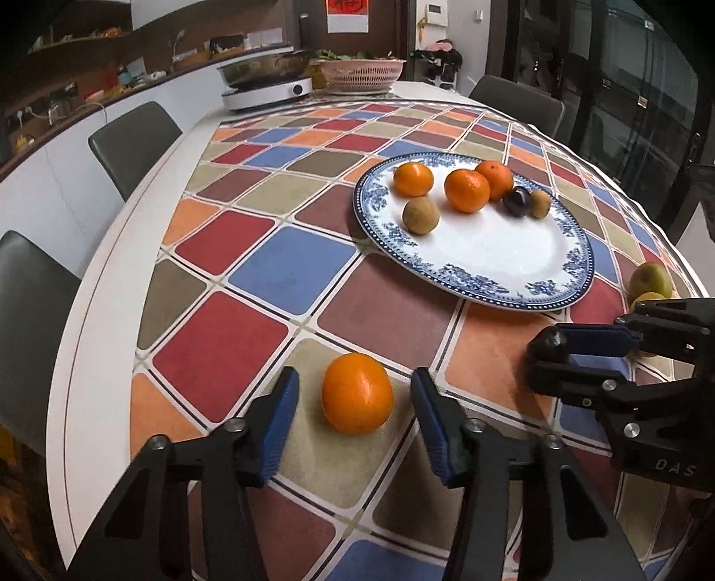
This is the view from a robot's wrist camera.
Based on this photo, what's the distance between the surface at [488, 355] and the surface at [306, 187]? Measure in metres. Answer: 0.216 m.
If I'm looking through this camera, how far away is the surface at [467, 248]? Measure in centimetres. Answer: 18.4 cm.
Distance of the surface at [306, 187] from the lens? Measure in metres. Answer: 0.248 m.
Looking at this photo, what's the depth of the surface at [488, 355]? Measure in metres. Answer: 0.137 m.
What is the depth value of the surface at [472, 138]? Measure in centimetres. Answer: 35.6 cm.
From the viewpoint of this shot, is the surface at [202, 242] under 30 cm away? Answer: Yes.
